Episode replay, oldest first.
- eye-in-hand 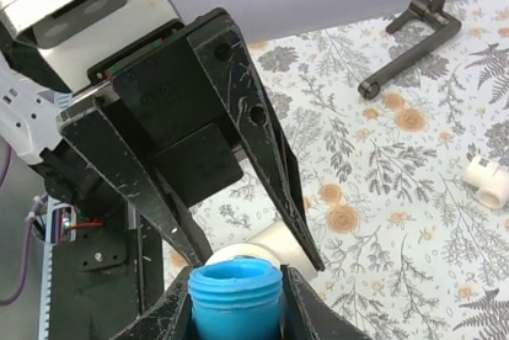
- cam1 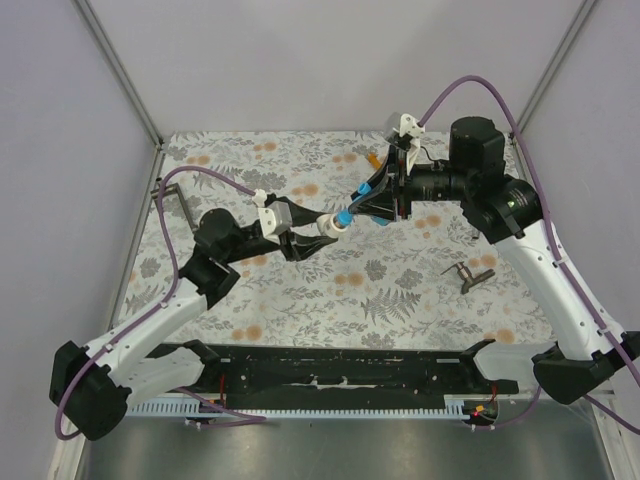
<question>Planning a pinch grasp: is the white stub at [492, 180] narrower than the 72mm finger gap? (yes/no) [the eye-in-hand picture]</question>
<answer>yes</answer>
